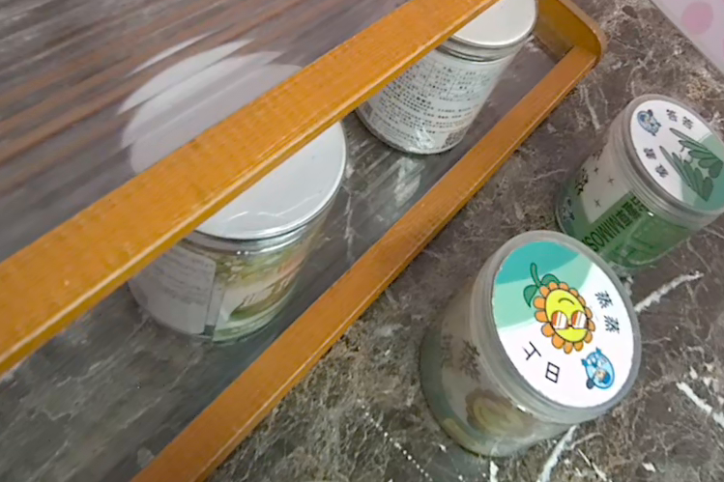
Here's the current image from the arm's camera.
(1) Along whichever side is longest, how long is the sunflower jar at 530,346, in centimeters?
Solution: 11.2 centimeters
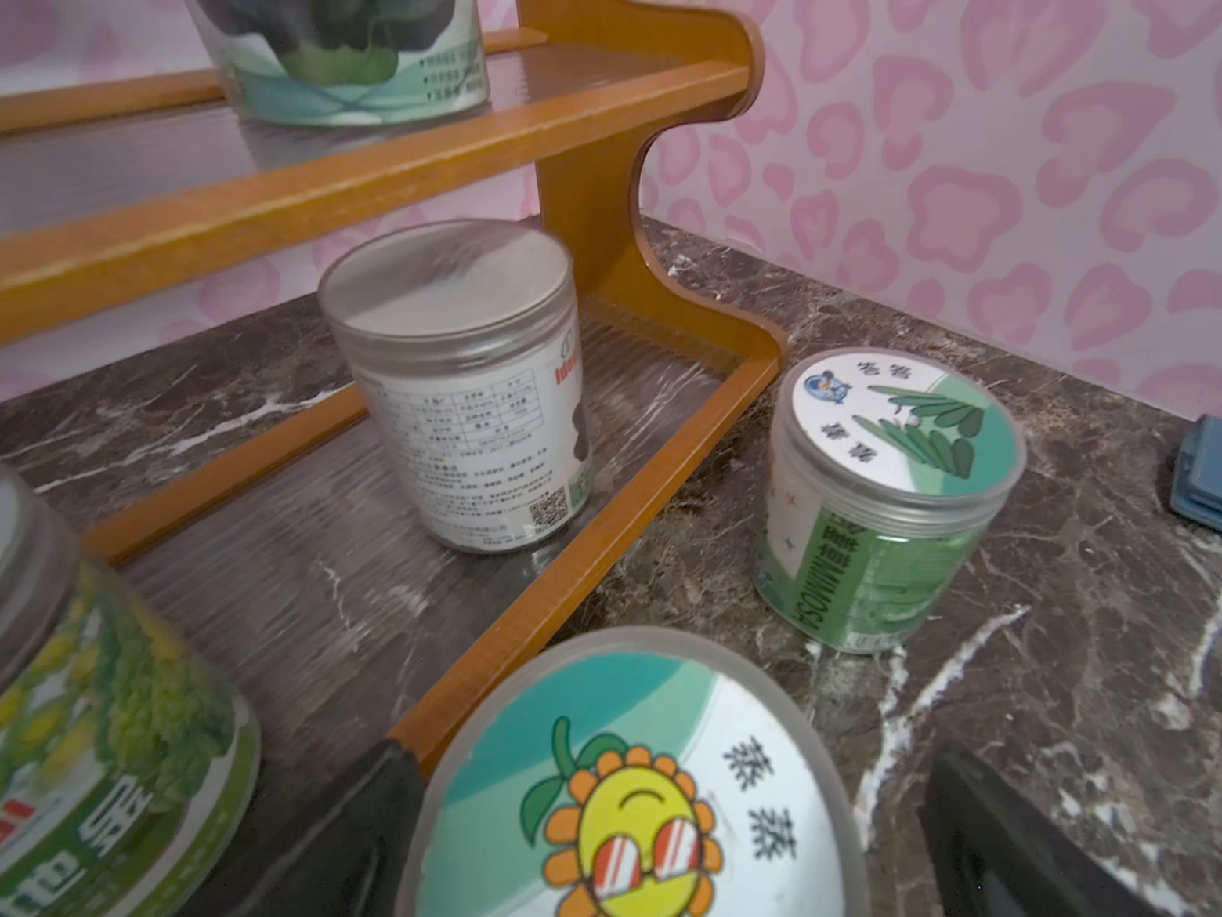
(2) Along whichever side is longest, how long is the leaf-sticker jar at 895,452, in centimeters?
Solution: 11.2 centimeters
